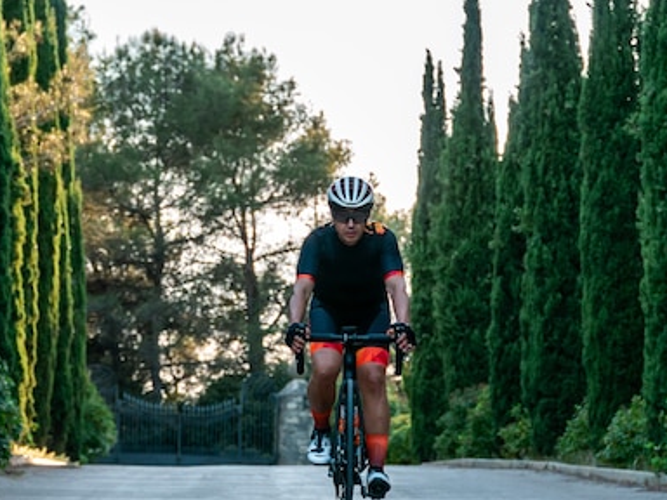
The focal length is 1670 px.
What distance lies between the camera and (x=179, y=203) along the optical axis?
2005 inches

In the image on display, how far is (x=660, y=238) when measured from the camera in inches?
751

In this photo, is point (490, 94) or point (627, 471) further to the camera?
point (490, 94)

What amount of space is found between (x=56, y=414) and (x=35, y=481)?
13.8 meters

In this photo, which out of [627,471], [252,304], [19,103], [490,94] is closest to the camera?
[627,471]

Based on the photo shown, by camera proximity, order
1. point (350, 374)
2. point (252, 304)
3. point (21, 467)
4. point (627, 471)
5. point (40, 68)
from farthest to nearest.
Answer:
point (252, 304)
point (40, 68)
point (21, 467)
point (627, 471)
point (350, 374)

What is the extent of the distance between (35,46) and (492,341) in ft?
32.1

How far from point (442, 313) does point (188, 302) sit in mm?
15072

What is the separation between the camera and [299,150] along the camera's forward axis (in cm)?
5219

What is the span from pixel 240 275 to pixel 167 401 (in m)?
5.06

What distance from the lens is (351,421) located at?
9.34 metres

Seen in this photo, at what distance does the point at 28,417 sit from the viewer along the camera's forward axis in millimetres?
27987

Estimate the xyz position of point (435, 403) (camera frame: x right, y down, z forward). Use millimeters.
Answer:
(2357, 3565, 38846)

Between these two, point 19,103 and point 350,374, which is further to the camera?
point 19,103

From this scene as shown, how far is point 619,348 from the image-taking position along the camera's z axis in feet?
74.3

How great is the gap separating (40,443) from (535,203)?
384 inches

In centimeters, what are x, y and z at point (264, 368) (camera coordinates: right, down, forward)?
(-210, 363, 5122)

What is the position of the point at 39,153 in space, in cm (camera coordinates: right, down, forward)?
(-513, -168, 2918)

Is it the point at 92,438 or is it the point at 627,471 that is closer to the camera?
the point at 627,471

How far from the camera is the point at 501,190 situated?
1234 inches

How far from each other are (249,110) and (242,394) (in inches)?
396

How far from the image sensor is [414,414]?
39.3 meters

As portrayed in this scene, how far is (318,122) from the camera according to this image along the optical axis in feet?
177
